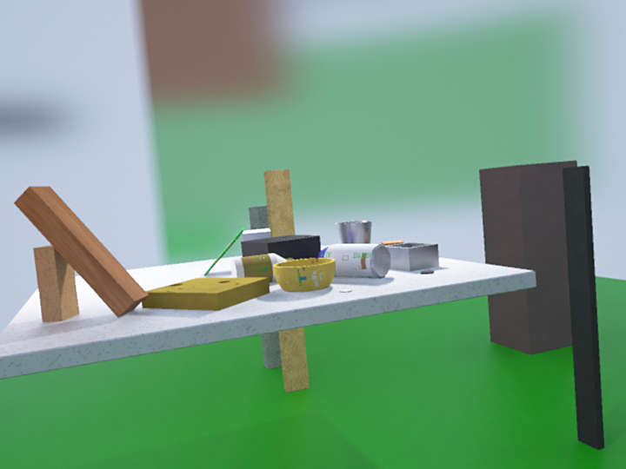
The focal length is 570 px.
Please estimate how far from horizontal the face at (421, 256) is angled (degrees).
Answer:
90
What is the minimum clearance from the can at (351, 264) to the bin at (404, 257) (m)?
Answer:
0.050
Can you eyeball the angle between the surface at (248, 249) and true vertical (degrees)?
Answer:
0
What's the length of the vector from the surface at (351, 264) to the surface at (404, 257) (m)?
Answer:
0.127
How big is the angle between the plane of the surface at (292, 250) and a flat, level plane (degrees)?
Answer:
90
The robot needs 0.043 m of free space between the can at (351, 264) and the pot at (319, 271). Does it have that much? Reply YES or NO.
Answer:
NO.
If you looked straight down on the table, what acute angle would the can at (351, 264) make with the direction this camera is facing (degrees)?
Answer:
48
